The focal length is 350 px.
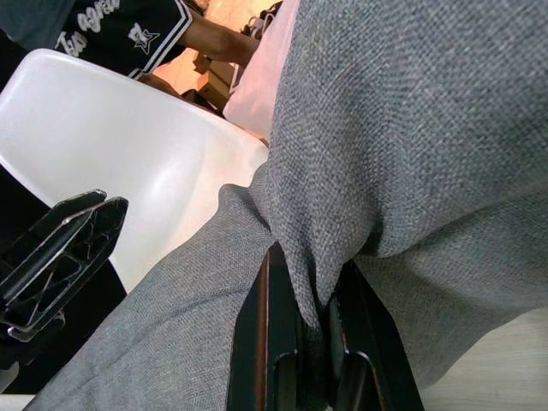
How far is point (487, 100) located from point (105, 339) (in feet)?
0.551

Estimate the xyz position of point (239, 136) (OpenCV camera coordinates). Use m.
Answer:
(-0.072, -0.122, 0.665)

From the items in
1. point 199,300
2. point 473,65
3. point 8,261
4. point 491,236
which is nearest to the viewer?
point 473,65

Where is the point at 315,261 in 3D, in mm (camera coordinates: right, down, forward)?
(8, 13, 75)

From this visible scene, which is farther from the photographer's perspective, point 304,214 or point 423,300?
point 423,300

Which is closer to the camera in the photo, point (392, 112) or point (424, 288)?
point (392, 112)

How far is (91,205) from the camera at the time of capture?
19.8cm

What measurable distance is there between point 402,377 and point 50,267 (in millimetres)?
177

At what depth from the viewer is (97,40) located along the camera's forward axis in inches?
32.86

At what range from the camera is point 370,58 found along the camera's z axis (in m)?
0.061

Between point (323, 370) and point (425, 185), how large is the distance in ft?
0.146

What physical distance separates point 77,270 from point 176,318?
3.87 inches

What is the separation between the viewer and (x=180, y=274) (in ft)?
0.435

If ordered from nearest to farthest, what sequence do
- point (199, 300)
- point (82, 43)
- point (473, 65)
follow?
point (473, 65)
point (199, 300)
point (82, 43)

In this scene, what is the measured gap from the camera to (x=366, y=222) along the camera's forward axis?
73 mm

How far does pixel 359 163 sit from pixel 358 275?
0.090 ft

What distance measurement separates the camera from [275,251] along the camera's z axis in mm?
85

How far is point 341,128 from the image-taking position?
0.064 m

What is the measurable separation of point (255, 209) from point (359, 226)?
0.064 m

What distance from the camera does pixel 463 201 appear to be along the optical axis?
6.3 cm

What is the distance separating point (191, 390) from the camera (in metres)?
0.104

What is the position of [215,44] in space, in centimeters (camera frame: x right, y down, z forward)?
(-16.2, -41.0, 90.9)
